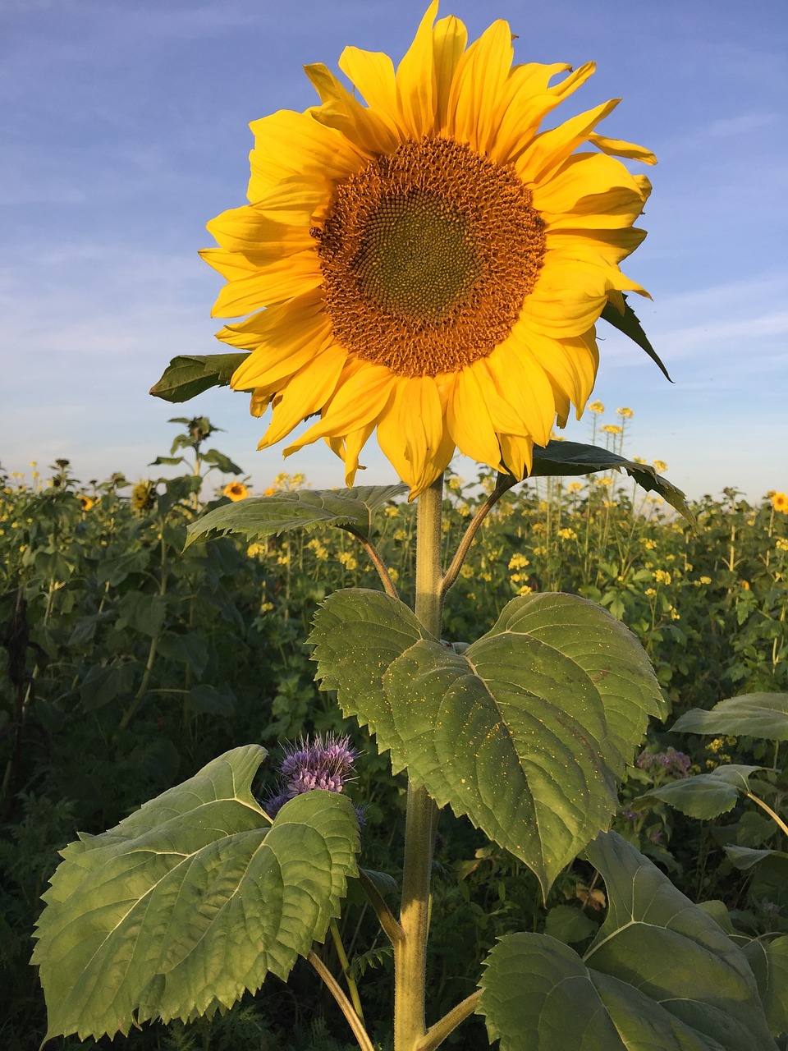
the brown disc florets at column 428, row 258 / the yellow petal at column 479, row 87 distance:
0.077 metres.
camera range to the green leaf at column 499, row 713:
0.478 metres.
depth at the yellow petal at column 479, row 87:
0.541 metres.
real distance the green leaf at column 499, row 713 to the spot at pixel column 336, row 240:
0.227 metres.
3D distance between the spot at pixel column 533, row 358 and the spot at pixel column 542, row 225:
0.057 metres.
